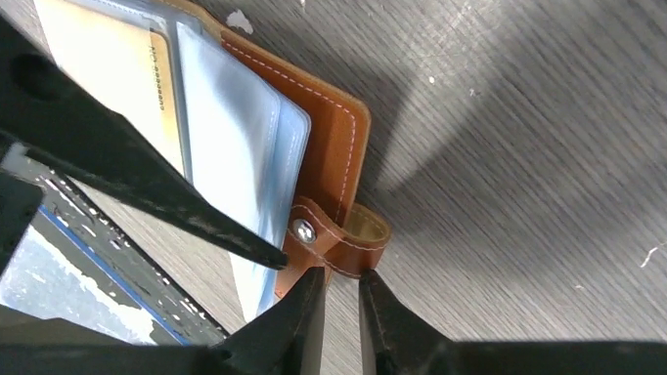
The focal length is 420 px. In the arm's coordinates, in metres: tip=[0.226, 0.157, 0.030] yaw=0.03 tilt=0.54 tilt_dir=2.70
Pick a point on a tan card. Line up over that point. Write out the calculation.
Tan card: at (119, 69)
Where the gripper would land: (368, 240)
Gap right in the image ≈ -0.095 m
Gap up in the image ≈ 0.057 m
Image right, in the arm's axes = (cos(yaw), sin(yaw)) = (cos(0.03), sin(0.03)) = (1.000, 0.030)
Image up, in the arm's axes = (-sin(yaw), cos(yaw)) = (-0.030, 1.000)
Move = gap right · image right + gap up · image up = -0.095 · (1.000, 0.030) + 0.057 · (-0.030, 1.000) = (-0.097, 0.054) m
Target = tip + move = (0.226, 0.157) + (-0.097, 0.054) = (0.129, 0.211) m
Distance to move = √((-0.097)² + 0.054²) = 0.111 m
Already lined up (within 0.02 m)? 0.111 ≥ 0.02, so no
